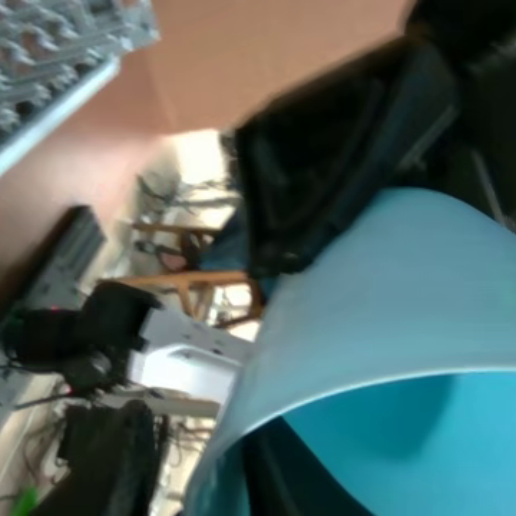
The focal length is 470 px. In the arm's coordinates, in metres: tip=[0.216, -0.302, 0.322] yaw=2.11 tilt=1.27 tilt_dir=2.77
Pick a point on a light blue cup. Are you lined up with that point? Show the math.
Light blue cup: pixel (496, 422)
Spot straight below the gripper: left of the image
Offset right in the image ~ 0.038 m
Offset up in the image ~ -0.002 m
Image right, in the arm's axes = (cos(yaw), sin(yaw)) = (cos(2.11), sin(2.11)) = (-0.513, 0.858)
Image up, in the arm's axes = (-sin(yaw), cos(yaw)) = (-0.858, -0.513)
Move = offset right * image right + offset up * image up = 0.038 * (-0.513, 0.858) + (-0.002) * (-0.858, -0.513) = (-0.018, 0.034) m
Goal = tip + move = (0.216, -0.302) + (-0.018, 0.034) = (0.198, -0.268) m
Length of the move = sqrt((-0.018)**2 + 0.034**2) = 0.038 m
Lined up (within 0.02 m)? 0.038 >= 0.02, so no
